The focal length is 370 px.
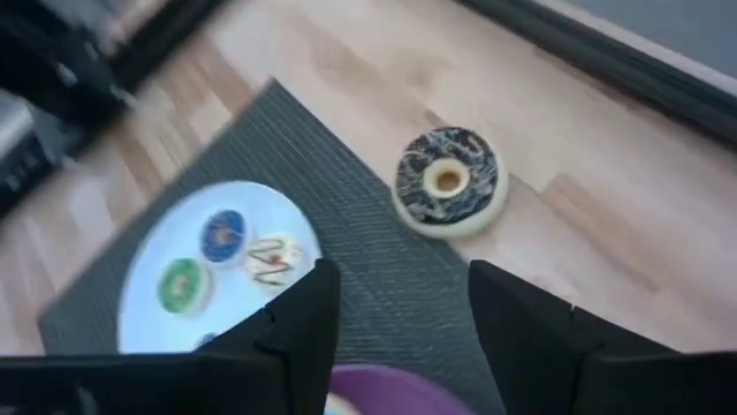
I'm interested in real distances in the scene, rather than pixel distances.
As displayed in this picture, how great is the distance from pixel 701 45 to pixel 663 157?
8.5 centimetres

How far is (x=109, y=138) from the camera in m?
0.45

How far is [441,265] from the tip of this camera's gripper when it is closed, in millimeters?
168

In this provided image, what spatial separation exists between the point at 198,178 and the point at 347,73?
18.3 centimetres

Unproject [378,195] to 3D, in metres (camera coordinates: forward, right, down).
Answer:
(0.306, 0.005, -0.012)

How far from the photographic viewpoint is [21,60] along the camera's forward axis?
1.256 feet

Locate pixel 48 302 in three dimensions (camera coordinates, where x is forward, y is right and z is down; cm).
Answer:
(39.3, -34.3, 9.8)

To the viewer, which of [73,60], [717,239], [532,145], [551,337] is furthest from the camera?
[73,60]

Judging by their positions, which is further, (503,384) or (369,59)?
(369,59)

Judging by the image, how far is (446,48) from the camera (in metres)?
0.33

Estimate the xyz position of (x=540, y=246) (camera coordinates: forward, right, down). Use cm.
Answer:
(25.3, 11.5, 2.4)

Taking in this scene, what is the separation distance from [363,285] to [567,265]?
142 mm

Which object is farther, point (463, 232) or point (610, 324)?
point (463, 232)

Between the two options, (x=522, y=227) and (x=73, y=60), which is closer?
(x=522, y=227)

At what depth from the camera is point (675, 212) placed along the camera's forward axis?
0.23m

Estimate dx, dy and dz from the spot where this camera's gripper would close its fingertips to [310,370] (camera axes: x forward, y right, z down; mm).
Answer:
(-36, -23, 13)

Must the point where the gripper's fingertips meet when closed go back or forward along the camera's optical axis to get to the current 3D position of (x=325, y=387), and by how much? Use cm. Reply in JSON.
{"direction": "back", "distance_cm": 2.3}

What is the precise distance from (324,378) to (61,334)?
426 millimetres

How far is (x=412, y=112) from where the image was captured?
0.32 meters

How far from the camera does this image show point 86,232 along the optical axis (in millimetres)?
409

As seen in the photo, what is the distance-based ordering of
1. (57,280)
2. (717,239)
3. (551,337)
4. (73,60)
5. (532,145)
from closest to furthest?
1. (551,337)
2. (717,239)
3. (532,145)
4. (57,280)
5. (73,60)

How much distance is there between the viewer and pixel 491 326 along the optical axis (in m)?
0.09

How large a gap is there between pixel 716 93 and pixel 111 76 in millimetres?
580

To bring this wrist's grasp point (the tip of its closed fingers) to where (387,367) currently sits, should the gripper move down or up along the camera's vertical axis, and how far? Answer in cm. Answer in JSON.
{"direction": "down", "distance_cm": 8.2}

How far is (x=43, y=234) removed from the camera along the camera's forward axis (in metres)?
0.43

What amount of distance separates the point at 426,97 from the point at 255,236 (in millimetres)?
186

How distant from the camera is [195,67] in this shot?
438 mm
